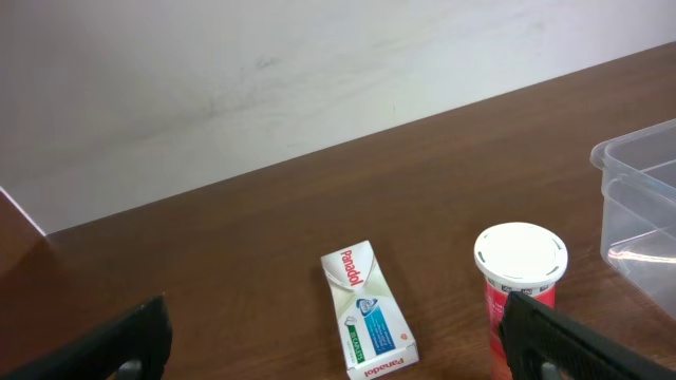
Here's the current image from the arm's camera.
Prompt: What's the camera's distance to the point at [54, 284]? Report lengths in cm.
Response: 49.4 centimetres

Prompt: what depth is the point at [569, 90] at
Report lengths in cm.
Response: 55.2 centimetres

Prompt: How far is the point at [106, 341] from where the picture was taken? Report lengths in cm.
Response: 7.0 centimetres

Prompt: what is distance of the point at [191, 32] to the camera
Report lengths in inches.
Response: 20.4 inches

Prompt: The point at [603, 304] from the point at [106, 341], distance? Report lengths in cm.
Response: 30.6 centimetres

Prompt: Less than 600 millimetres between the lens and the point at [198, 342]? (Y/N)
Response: Y

